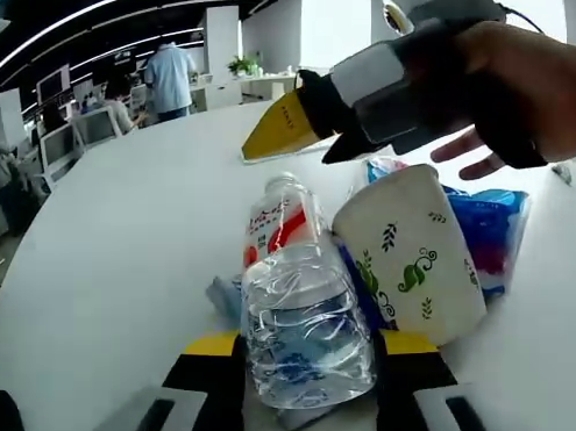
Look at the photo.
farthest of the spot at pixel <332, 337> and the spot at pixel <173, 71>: The spot at pixel <173, 71>.
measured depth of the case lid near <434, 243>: Not found.
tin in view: No.
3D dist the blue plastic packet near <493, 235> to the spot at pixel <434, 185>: 66 millimetres.
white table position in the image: <115, 257>
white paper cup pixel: <412, 252>
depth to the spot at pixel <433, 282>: 89 millimetres.
